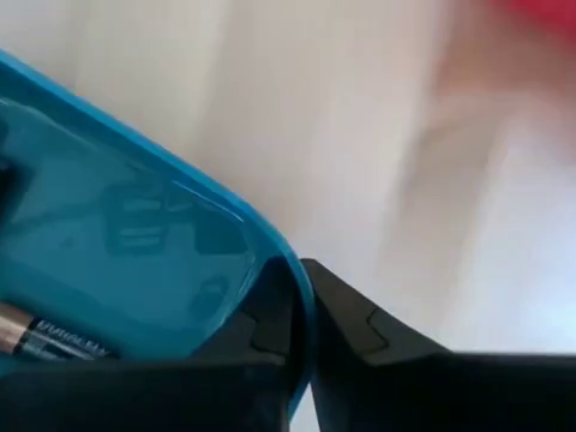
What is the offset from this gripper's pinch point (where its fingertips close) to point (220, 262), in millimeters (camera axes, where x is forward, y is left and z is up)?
(36, 28, 1)

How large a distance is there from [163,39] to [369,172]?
0.103 metres

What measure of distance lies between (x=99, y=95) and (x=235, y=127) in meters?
0.054

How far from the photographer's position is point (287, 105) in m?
0.164

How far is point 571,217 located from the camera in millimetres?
223

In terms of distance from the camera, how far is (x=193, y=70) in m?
0.150

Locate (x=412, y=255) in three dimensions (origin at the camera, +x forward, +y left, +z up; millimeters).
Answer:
(196, -61, -19)

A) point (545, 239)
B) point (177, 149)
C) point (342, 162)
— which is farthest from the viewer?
point (545, 239)

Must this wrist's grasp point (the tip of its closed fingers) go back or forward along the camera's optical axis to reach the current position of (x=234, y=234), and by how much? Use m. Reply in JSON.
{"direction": "forward", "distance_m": 0.036}

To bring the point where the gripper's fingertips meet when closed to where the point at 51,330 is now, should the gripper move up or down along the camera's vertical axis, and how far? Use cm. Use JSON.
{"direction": "down", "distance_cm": 2.3}

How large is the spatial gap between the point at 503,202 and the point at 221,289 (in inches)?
6.00

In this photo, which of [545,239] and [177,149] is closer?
[177,149]

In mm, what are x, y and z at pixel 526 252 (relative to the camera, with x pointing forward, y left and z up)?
(218, -128, -20)

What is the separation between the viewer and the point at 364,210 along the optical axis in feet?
0.603

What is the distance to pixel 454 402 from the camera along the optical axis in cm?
3.7

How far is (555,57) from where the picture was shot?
20.1cm

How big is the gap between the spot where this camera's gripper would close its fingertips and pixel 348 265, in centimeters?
8.2

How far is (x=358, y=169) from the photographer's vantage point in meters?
0.179

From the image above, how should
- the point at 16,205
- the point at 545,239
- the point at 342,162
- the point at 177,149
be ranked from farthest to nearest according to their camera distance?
the point at 545,239, the point at 342,162, the point at 177,149, the point at 16,205

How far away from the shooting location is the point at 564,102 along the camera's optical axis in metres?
0.207

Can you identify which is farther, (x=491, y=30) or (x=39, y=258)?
(x=491, y=30)

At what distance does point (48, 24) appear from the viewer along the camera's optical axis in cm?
13.1

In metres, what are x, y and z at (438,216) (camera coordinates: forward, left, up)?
(0.197, -0.074, 0.000)

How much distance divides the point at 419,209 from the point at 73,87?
0.523 ft

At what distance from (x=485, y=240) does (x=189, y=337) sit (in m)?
0.156

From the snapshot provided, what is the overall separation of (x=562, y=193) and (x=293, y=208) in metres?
0.151
